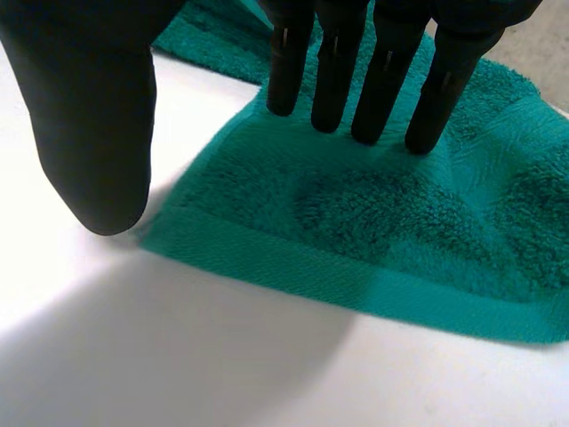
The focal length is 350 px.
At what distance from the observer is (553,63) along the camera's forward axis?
1.837 ft

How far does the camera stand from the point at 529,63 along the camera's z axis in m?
0.576

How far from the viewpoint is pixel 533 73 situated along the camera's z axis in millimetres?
577

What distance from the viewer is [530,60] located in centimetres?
57.5
